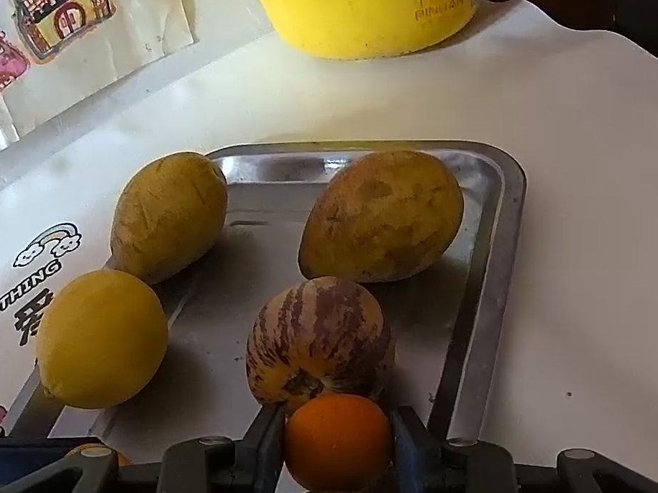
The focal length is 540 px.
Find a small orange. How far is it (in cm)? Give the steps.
Position in the image: (337, 440)
Endpoints: (337, 393), (338, 489)
Size in pixels = √((338 - 337)² + (489 - 393)²) = 96 px
Real size ≈ 2.4 cm
Depth = focal length · real size / size in pixels = 540 · 2.4 / 96 = 13.5 cm
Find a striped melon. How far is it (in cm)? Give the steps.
Position in the image: (321, 335)
Endpoints: (247, 356), (389, 329)
Size in pixels = √((389 - 247)² + (356 - 329)²) = 145 px
Real size ≈ 4.9 cm
Depth = focal length · real size / size in pixels = 540 · 4.9 / 145 = 18.2 cm
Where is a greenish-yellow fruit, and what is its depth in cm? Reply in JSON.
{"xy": [173, 206], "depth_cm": 24.4}
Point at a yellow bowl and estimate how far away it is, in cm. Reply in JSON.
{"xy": [397, 1], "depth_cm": 31.9}
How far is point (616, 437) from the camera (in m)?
0.164
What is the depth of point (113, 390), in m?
0.203
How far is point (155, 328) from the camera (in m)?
0.213
